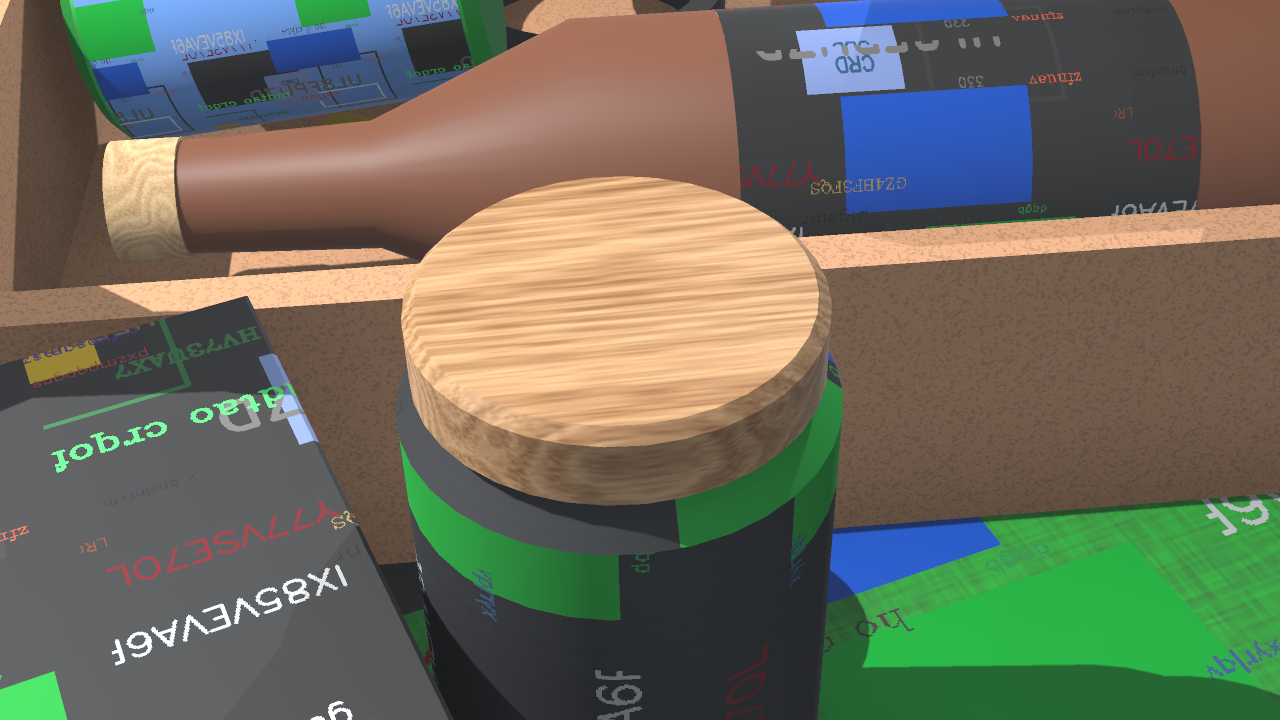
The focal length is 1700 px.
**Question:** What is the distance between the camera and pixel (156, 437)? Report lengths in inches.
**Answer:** 11.2 inches.

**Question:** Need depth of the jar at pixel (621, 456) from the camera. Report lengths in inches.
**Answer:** 9.0 inches.

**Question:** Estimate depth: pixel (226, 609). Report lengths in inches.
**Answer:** 10.1 inches.

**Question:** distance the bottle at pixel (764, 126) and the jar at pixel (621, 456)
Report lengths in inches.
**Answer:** 7.2 inches.

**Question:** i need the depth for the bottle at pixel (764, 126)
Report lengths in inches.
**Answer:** 15.6 inches.

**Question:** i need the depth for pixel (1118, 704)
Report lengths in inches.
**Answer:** 13.8 inches.

